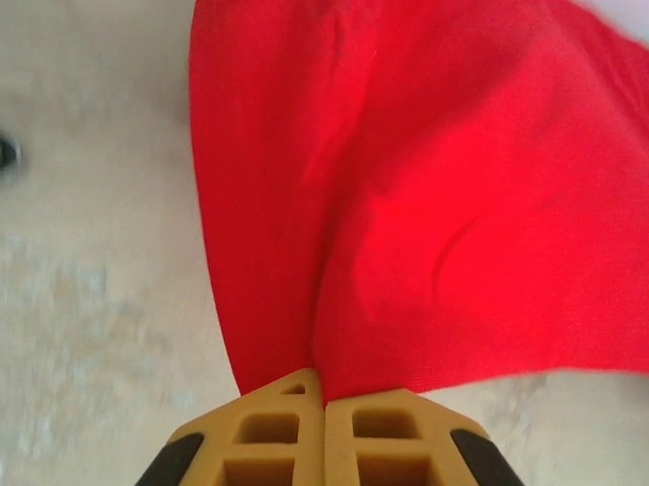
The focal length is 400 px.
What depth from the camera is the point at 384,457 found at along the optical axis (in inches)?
2.30

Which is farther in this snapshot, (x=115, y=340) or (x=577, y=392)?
(x=577, y=392)

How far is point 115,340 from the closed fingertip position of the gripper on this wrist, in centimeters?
15.2

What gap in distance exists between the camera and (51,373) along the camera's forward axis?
0.19m

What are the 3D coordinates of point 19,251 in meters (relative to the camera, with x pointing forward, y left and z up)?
(0.189, 0.146, -0.005)

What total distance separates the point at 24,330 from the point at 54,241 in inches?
1.74

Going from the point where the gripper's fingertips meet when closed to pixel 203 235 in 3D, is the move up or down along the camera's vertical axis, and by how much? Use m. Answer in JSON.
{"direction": "up", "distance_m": 0.037}

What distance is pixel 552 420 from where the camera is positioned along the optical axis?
1.055 feet

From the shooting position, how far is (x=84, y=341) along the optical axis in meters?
0.20

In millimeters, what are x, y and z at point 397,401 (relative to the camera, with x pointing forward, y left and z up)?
(73, -14, -30)

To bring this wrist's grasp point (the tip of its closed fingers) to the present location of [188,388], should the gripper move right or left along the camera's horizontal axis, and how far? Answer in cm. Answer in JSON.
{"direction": "left", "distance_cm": 7.2}

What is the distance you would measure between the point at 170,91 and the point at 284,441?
217mm

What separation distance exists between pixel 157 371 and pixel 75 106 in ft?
0.48

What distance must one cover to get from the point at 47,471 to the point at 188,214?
5.50 inches

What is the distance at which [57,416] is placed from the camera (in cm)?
18.6

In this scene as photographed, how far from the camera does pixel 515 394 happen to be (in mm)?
309

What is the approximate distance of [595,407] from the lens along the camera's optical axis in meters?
0.35

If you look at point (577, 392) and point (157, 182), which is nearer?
point (157, 182)

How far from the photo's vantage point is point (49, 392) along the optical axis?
18.6 centimetres

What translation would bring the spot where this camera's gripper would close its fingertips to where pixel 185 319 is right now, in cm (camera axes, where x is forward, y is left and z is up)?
(12.3, 7.5, -0.9)

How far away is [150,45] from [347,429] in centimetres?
24.3

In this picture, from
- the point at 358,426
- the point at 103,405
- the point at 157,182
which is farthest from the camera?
the point at 157,182

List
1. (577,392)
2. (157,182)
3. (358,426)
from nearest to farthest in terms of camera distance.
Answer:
1. (358,426)
2. (157,182)
3. (577,392)

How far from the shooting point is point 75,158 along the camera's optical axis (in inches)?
8.07

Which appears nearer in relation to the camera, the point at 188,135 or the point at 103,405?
the point at 103,405

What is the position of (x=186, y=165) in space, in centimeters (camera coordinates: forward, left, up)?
(22.8, 7.8, 4.3)
